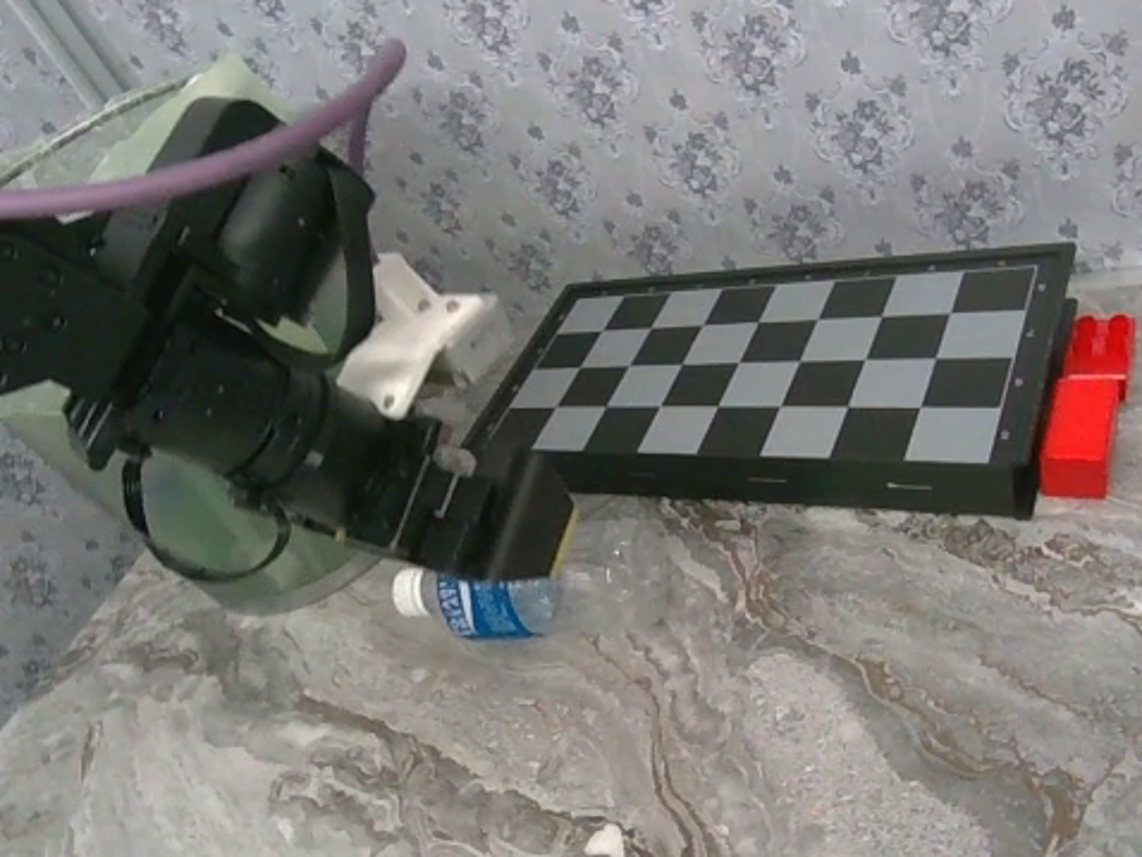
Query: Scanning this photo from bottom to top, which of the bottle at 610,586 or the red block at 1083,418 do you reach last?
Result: The red block.
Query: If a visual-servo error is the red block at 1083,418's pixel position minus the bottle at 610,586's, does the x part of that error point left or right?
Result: Right.
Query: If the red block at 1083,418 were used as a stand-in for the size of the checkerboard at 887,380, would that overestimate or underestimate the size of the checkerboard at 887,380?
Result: Underestimate.
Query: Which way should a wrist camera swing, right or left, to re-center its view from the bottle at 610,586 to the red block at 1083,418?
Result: Right.
